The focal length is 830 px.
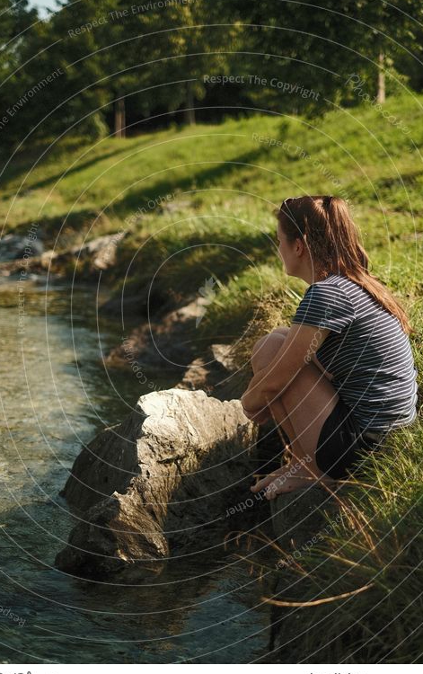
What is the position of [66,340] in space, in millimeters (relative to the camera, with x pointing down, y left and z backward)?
(40, 1871, -10683)

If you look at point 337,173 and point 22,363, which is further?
point 337,173

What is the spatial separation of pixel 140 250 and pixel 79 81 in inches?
699

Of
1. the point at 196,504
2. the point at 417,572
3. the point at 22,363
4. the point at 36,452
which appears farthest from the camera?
the point at 22,363

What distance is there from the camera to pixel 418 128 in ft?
51.4

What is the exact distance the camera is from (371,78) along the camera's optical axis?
40.8ft

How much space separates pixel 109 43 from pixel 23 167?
9.49 metres

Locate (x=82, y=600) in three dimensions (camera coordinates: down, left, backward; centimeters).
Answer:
(141, 69, -447)

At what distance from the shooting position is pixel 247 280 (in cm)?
906

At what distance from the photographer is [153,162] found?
23.9 m

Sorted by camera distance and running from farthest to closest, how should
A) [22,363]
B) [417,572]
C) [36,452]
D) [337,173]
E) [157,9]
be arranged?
[157,9]
[337,173]
[22,363]
[36,452]
[417,572]

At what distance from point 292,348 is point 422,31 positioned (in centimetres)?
1007

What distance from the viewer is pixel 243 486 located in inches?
221

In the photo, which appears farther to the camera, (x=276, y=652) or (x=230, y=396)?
(x=230, y=396)

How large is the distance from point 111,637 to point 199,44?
81.4 ft

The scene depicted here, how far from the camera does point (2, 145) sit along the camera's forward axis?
109ft

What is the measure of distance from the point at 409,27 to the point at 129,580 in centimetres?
904

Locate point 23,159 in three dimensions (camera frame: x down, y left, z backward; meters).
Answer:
(-7.69, 8.14, -35.91)

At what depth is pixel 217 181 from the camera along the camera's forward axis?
17.8 meters

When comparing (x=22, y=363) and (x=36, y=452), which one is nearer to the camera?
(x=36, y=452)

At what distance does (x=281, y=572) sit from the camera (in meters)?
4.34

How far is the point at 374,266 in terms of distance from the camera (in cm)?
794

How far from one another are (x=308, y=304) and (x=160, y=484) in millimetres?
1539
